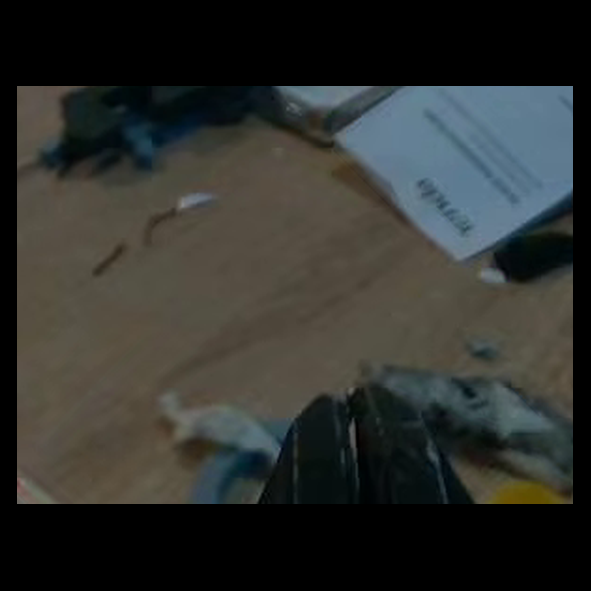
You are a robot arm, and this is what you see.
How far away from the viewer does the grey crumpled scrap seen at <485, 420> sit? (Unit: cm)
about 26 centimeters
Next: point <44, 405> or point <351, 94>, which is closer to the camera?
point <44, 405>
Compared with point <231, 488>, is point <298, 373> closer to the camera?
no
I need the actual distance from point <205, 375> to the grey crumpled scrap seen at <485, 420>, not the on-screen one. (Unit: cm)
about 11 centimeters
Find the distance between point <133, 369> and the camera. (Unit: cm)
about 31 centimeters
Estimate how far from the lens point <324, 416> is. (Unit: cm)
about 10 centimeters
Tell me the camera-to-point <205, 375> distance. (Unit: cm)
about 31 centimeters
